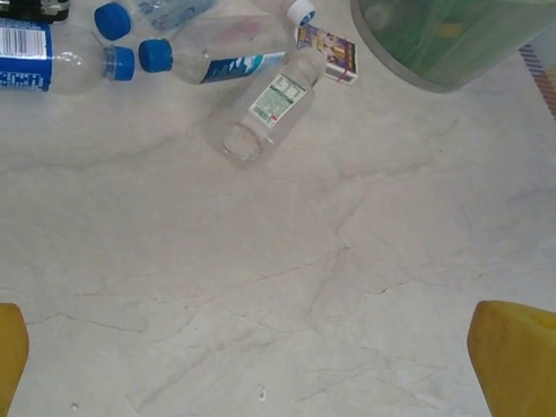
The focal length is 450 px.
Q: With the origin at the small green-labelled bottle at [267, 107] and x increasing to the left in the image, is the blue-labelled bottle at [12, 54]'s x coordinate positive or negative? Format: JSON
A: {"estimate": "positive"}
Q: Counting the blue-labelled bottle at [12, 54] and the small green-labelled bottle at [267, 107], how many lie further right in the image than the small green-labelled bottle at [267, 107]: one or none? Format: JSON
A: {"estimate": "none"}
